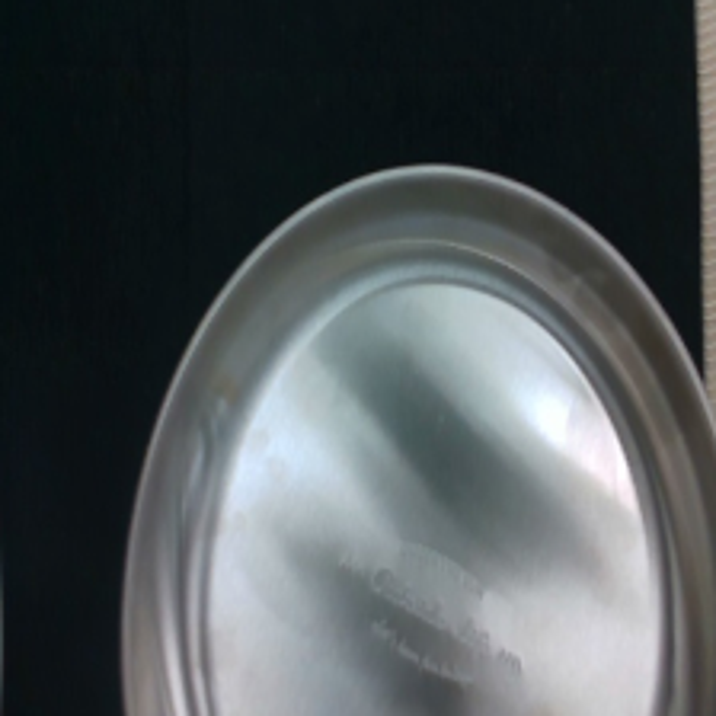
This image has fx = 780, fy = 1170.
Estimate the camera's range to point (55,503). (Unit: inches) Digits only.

8.8

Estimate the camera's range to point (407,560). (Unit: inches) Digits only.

8.8

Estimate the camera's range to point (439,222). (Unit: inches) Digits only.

8.7

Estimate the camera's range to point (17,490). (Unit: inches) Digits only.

8.8

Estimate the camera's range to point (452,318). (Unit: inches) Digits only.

8.9

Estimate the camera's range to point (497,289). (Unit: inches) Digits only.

8.9

